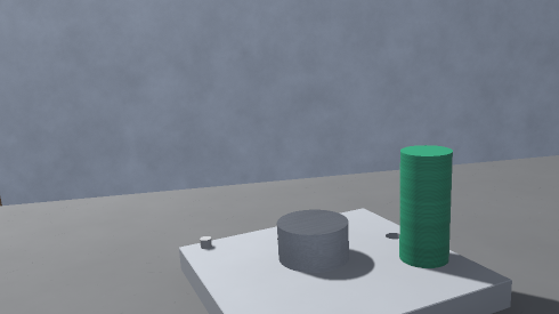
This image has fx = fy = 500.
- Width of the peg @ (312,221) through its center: 4.6 cm
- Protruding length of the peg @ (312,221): 2.5 cm
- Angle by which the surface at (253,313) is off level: 0 deg
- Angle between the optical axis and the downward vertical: 77 deg
